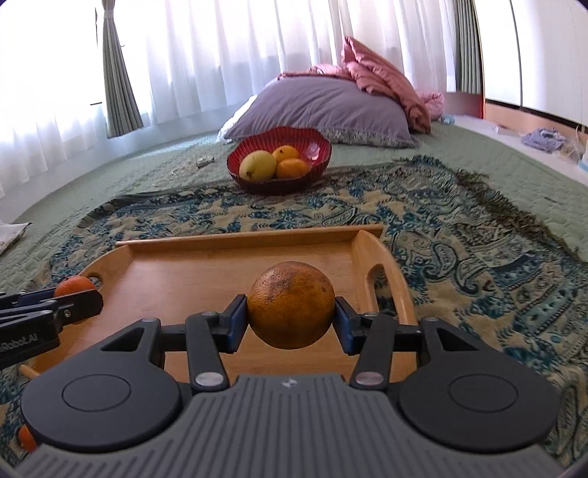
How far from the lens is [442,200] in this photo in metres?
0.405

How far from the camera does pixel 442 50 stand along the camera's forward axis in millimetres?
1196

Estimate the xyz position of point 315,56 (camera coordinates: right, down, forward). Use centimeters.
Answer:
(13.6, -100.7, 130.7)

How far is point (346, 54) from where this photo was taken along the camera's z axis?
972mm

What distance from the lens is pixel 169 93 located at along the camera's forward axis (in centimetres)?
146.3

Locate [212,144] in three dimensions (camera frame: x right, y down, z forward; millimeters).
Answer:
(-351, -401, 1142)

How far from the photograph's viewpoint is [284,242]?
1.081 feet

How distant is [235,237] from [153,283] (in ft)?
0.383

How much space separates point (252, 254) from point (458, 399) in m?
0.293

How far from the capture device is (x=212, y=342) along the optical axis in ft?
0.250

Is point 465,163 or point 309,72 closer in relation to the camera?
point 465,163

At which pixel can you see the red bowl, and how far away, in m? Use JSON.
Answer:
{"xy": [312, 147], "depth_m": 0.565}

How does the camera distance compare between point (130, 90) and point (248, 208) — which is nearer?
point (248, 208)

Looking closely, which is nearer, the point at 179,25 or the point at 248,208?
the point at 248,208

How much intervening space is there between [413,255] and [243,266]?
7.67 inches

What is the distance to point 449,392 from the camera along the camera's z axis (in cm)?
4.7

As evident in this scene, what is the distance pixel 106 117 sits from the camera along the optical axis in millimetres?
1302

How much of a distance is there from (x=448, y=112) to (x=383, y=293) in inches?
66.29
